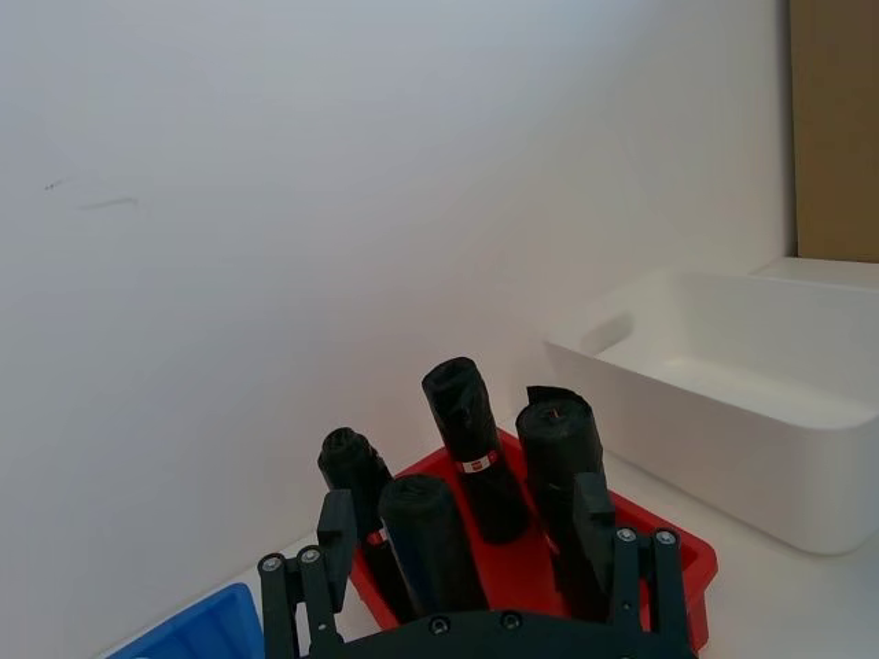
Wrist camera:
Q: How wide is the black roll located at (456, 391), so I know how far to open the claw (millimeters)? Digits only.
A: 37
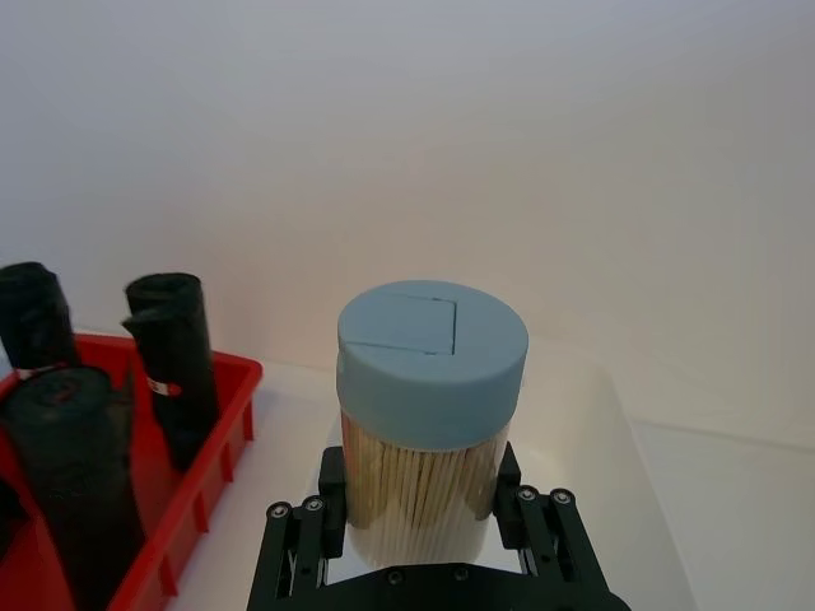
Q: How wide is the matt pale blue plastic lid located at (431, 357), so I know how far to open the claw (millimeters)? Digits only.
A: 42
